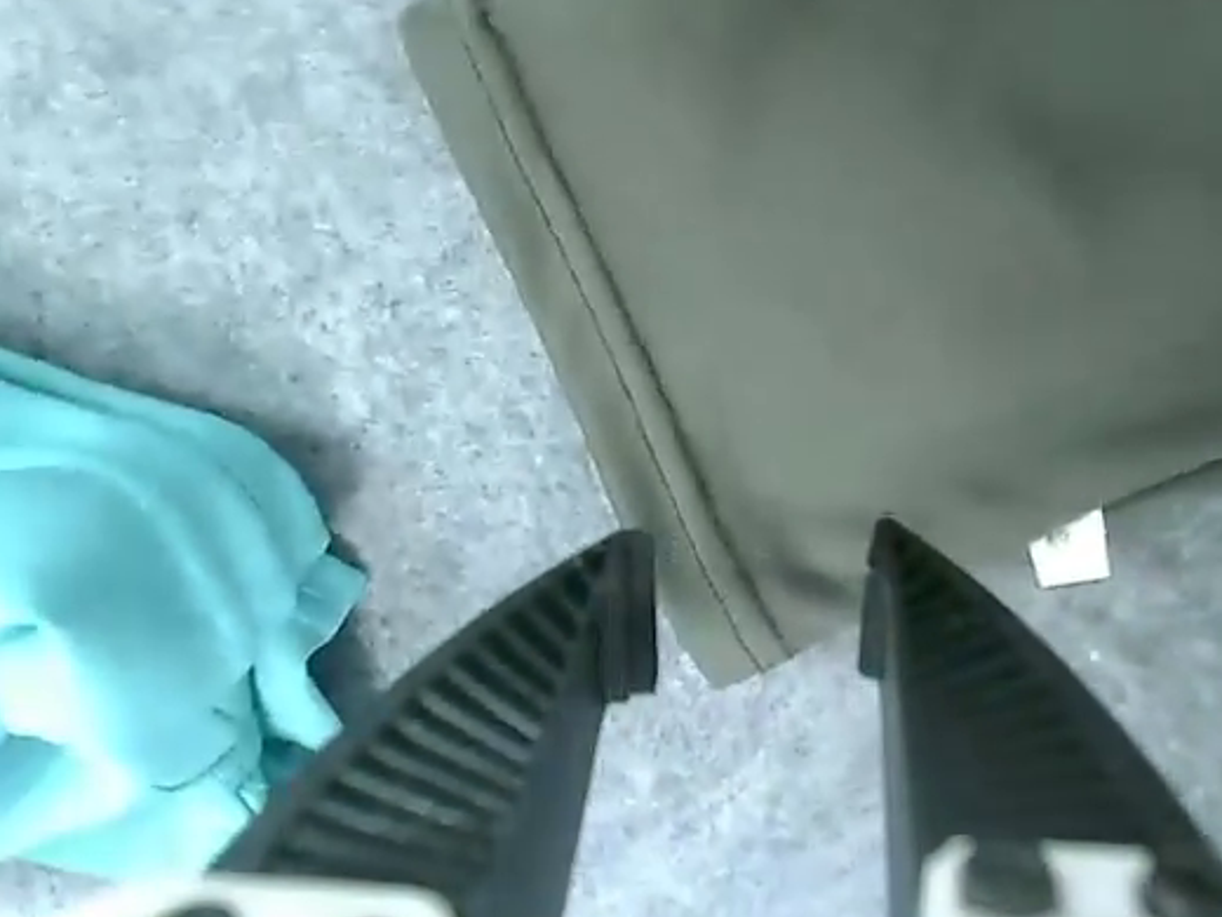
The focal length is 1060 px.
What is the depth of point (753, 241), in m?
0.23
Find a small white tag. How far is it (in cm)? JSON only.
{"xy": [1068, 553], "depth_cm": 23.5}
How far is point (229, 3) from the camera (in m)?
0.23
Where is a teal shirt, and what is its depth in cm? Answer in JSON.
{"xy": [104, 596], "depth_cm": 19.5}
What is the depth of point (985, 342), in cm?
22.7
